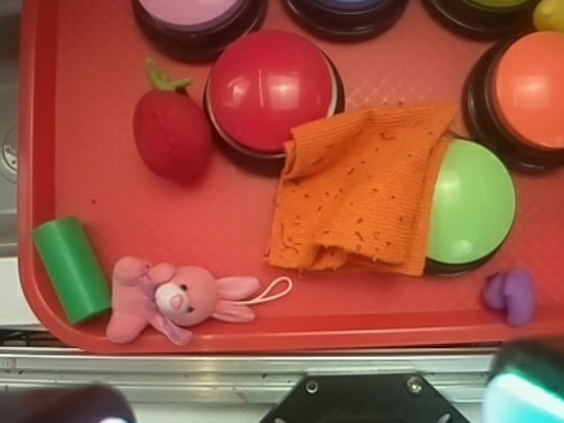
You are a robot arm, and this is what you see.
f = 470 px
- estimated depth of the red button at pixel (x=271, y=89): 26.0 cm
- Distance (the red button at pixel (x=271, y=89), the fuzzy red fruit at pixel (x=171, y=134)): 5.9 cm
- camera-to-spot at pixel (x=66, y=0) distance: 31.5 cm
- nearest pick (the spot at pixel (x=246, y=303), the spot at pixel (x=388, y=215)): The spot at pixel (x=388, y=215)
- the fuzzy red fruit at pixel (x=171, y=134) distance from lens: 25.6 cm
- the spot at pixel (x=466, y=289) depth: 27.8 cm
